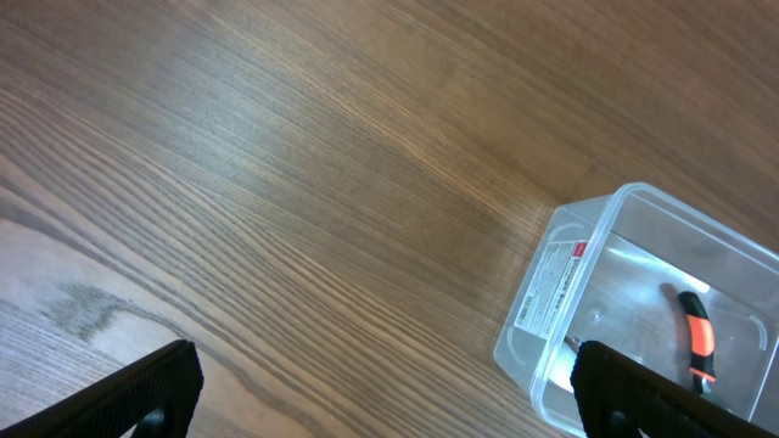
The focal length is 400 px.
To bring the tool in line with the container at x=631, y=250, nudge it right.
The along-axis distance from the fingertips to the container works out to 10 in.
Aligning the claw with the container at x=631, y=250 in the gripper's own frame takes 9 in right and 5 in down.
